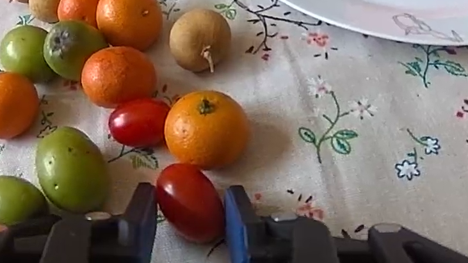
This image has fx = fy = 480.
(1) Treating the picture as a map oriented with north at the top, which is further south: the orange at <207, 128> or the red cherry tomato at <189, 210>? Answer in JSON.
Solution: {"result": "the red cherry tomato"}
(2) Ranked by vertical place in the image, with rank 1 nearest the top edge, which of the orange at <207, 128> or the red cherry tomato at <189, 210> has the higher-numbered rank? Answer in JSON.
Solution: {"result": "the red cherry tomato"}
